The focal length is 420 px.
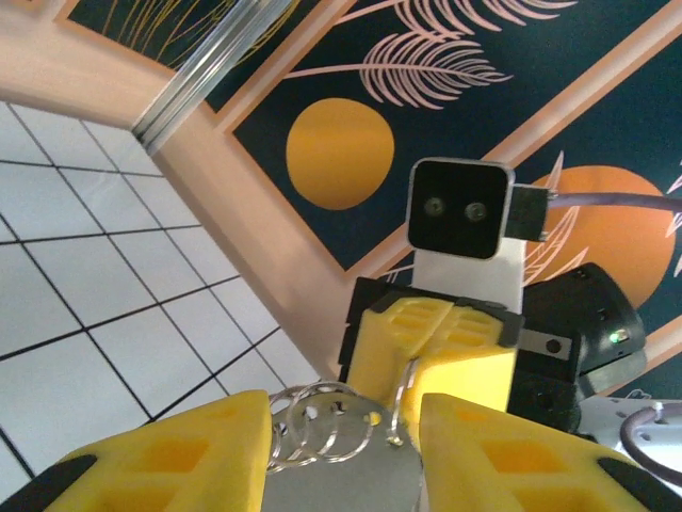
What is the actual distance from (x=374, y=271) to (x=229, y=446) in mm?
629

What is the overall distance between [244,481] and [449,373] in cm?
6.3

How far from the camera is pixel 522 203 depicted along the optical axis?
18.3cm

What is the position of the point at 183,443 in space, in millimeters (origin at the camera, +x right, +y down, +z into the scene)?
(-26, 31, 71)

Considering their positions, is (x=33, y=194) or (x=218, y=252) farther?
(x=218, y=252)

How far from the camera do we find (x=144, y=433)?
2.80 inches

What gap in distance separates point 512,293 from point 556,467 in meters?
0.14

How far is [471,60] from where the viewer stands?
614 millimetres

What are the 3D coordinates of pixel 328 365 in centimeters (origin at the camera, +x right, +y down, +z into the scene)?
(-1.8, 18.4, 72.8)

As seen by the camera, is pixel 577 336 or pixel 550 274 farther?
pixel 550 274

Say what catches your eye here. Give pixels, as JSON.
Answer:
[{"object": "keyring", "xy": [395, 418]}]

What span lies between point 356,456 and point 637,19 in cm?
70.0

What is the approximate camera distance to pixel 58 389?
1.040ft

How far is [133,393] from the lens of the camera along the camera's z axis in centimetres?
36.7

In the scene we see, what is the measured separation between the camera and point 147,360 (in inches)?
15.87

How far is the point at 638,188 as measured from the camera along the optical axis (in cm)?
58.1

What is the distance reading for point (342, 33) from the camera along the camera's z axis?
0.66 m

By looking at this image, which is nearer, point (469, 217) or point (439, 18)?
point (469, 217)
